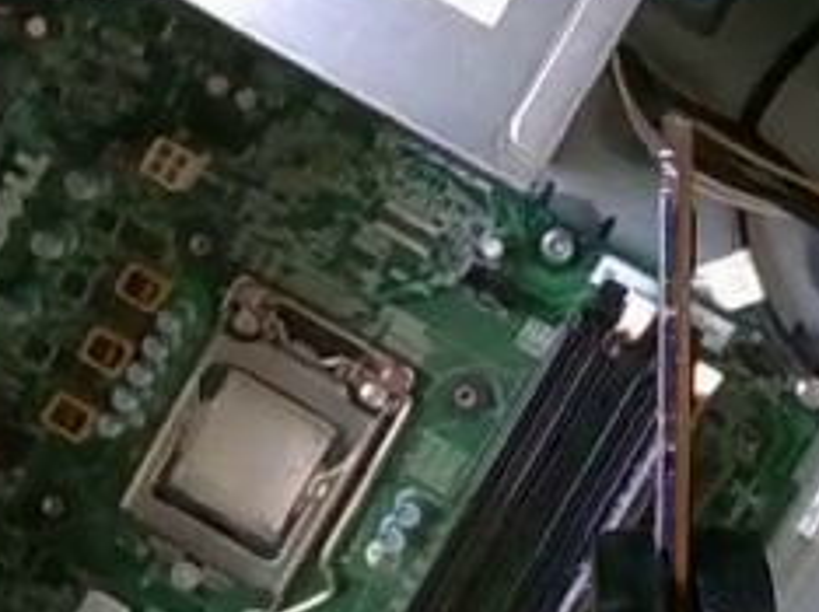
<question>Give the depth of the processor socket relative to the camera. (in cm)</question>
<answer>around 33.8 centimeters</answer>
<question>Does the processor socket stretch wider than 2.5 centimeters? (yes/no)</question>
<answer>yes</answer>
